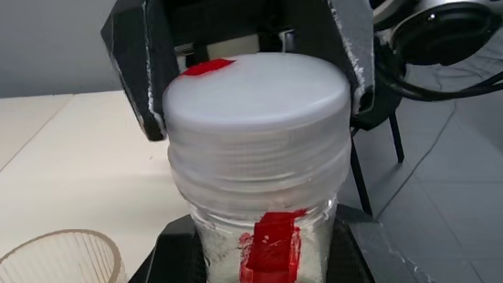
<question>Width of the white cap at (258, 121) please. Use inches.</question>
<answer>Maybe 1.3 inches.</answer>
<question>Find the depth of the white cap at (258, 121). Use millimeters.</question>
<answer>The camera is 57 millimeters from the white cap at (258, 121).</answer>
